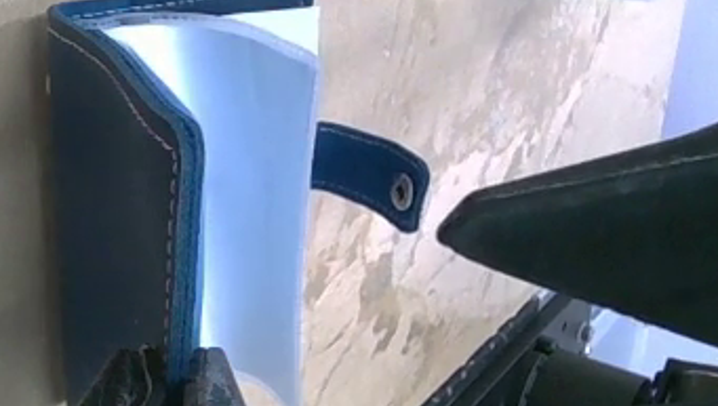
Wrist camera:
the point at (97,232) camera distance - 17.3 cm
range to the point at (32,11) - 18.2 cm
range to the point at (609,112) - 56.8 cm
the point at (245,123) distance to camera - 20.3 cm
